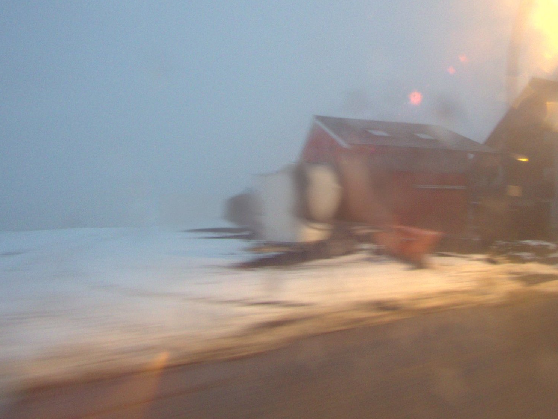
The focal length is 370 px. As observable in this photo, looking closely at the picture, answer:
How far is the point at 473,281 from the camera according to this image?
20.6 ft

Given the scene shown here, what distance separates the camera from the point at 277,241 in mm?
10076

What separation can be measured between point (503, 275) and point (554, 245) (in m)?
9.94

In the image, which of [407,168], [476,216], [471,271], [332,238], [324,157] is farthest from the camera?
[324,157]

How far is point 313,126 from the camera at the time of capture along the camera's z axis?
2386 cm

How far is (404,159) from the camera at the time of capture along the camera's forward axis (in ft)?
66.5

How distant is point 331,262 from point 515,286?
437 cm

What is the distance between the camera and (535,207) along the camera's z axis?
47.7 feet

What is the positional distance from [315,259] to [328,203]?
1.61 meters

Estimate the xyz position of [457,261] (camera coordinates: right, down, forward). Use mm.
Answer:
(4394, 1219, 8740)

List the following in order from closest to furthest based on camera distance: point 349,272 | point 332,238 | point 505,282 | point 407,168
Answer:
point 505,282 < point 349,272 < point 332,238 < point 407,168

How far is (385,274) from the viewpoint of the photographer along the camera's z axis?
24.3 feet

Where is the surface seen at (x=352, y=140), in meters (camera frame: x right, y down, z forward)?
(3.74, -3.37, 18.50)

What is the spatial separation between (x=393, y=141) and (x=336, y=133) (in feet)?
9.91

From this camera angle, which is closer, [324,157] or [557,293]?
[557,293]

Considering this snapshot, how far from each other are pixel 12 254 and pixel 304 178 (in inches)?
461

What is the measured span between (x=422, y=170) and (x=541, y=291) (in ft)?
49.1

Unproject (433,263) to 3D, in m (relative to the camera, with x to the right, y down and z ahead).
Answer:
(3.69, 1.23, 8.57)

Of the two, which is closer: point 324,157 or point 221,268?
point 221,268

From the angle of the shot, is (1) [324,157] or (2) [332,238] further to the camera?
(1) [324,157]

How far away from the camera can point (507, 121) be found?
8.88 meters

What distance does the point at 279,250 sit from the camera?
974 centimetres

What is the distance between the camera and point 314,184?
389 inches
